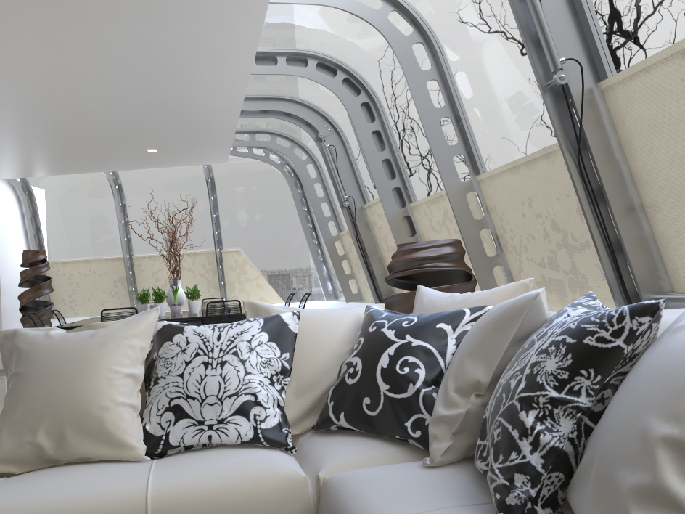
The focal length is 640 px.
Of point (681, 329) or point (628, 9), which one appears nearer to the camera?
point (681, 329)

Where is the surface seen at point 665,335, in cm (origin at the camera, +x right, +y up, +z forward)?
(61, -15, 122)

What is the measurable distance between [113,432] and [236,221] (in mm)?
9074

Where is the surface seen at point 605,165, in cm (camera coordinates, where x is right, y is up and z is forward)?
(133, 46, 324)

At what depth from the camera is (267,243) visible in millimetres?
11078

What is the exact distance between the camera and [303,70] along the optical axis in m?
6.17

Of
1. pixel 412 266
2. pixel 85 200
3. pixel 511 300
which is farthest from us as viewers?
pixel 85 200

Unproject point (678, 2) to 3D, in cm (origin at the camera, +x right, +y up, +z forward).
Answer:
(142, 108, 271)

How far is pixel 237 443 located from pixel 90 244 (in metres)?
9.84

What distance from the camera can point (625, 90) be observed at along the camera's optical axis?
308 centimetres

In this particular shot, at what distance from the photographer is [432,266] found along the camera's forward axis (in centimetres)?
383

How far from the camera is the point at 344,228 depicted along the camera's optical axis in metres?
9.20

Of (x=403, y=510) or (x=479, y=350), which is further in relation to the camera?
(x=479, y=350)

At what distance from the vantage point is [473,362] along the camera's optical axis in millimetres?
1784

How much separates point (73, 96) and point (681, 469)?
612 centimetres

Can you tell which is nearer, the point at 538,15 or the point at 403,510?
the point at 403,510

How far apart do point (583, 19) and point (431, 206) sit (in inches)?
106

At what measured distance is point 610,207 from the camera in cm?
325

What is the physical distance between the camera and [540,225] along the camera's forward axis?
4.21 meters

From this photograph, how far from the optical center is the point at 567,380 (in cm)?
134

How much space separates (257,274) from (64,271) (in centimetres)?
331

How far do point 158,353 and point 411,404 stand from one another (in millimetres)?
928

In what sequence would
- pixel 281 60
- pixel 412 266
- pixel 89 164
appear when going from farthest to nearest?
pixel 89 164, pixel 281 60, pixel 412 266
